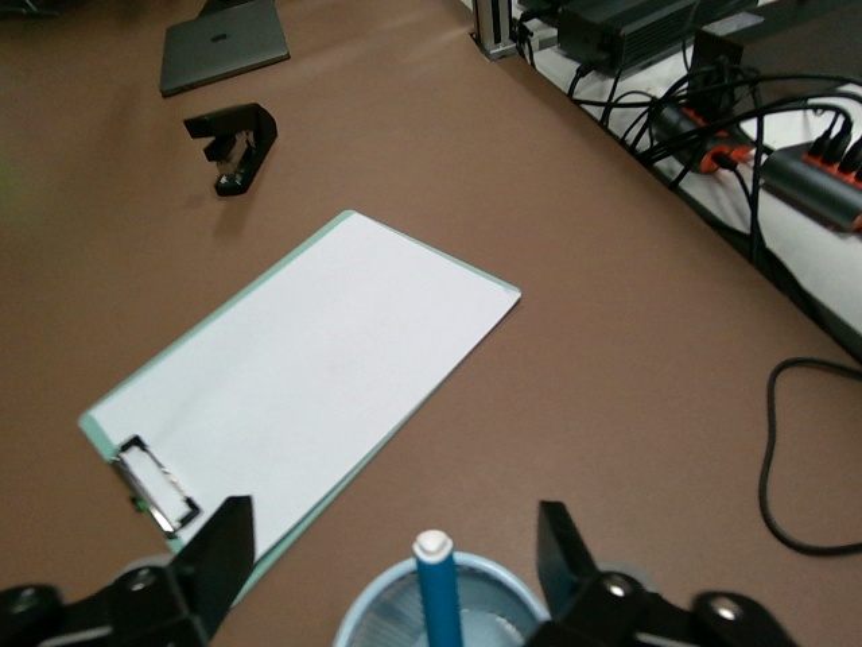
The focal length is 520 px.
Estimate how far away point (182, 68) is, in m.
0.860
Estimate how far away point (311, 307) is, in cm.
45.9
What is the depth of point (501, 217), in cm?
49.9
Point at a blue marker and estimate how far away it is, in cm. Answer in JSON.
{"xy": [433, 546], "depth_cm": 19.6}
